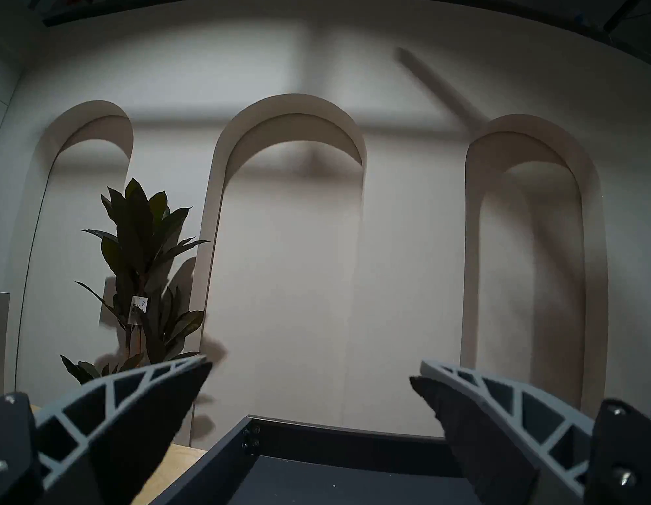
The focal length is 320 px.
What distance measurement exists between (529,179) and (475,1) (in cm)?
121.5

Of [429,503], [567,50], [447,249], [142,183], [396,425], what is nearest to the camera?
[429,503]

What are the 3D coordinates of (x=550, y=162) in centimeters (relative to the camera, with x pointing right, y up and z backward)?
(132.8, 54.0, -178.1)

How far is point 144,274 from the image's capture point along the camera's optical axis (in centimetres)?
137.6

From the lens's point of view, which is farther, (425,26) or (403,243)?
(425,26)

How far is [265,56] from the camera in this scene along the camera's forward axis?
1765 mm

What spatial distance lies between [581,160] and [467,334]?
3.888 ft

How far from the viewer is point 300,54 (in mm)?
1759

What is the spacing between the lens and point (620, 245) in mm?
1469

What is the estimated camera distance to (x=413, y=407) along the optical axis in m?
1.372

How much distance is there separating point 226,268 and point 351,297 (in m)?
0.695

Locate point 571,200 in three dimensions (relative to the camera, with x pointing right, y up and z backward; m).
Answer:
(1.426, 0.316, -1.730)

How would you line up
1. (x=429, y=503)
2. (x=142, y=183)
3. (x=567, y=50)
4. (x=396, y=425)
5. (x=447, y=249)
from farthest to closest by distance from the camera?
(x=567, y=50), (x=142, y=183), (x=447, y=249), (x=396, y=425), (x=429, y=503)

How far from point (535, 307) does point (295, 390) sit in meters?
1.343

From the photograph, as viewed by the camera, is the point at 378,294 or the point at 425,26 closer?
the point at 378,294

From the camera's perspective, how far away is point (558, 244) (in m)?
1.681

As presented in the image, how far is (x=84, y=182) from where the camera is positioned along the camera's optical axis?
1.853 metres

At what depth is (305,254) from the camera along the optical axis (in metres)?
1.715

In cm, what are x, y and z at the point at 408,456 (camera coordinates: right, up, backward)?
(11.7, -28.1, -40.9)

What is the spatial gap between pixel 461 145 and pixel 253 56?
1252 millimetres

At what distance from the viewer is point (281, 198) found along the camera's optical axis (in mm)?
1787

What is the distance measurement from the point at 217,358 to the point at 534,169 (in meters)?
2.080

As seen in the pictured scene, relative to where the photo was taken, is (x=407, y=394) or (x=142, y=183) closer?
(x=407, y=394)
